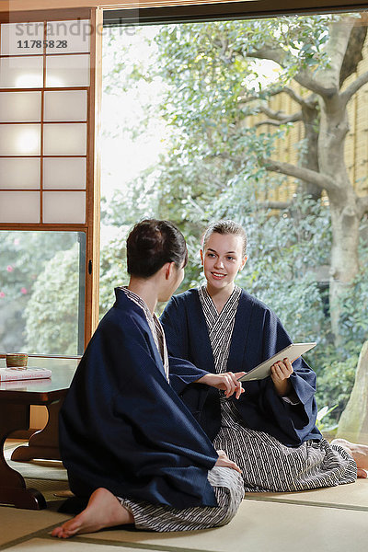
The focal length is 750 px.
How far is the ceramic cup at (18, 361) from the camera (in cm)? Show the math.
Opposite edges: (5, 360), (28, 360)
True span ≈ 10.2 cm
Span in the image = 28 - 5 = 23 px
Distance from the camera = focal length × true span / span in the image = 750 × 10.2 / 23 = 332.6 cm
